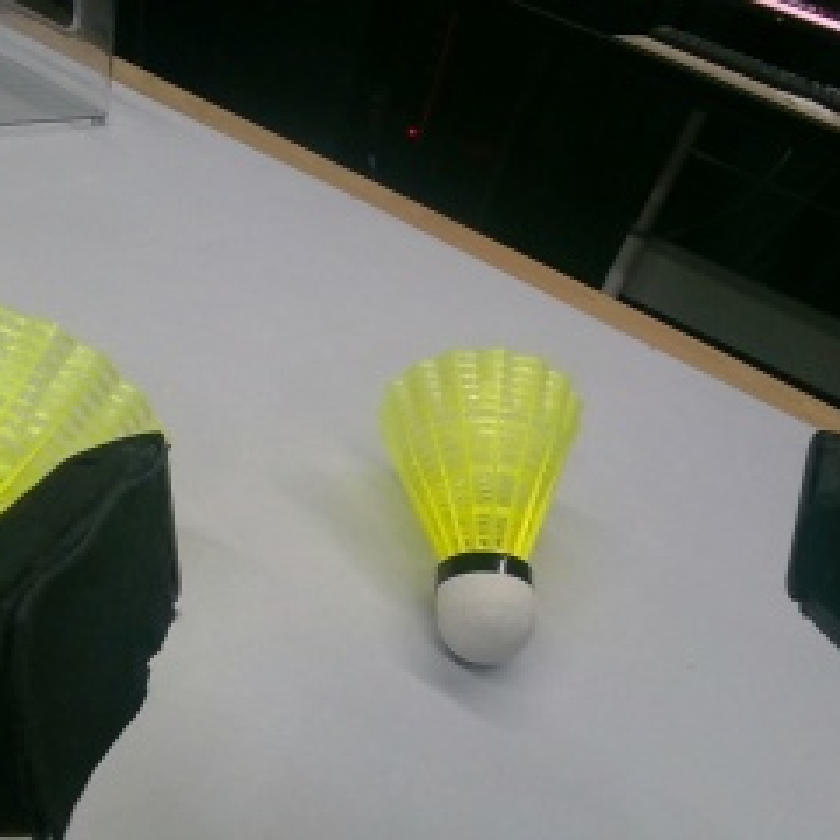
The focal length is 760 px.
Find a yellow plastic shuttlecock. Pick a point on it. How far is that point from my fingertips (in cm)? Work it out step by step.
Where the fingertips would meet: pixel (475, 464), depth: about 11.2 cm
Yellow plastic shuttlecock: pixel (481, 411), depth: about 21.2 cm
Forward = object depth - fingertip depth = 21.2 - 11.2 = 10.0 cm
Right of the fingertips: about 1.0 cm
Down from the fingertips: about -0.9 cm
Distance = sqrt(forward^2 + right^2 + down^2) = sqrt(10.0^2 + 1.0^2 + (-0.9)^2) = 10.1 cm
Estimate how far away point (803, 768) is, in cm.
20.7
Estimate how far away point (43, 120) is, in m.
0.408
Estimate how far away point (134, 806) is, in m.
0.149
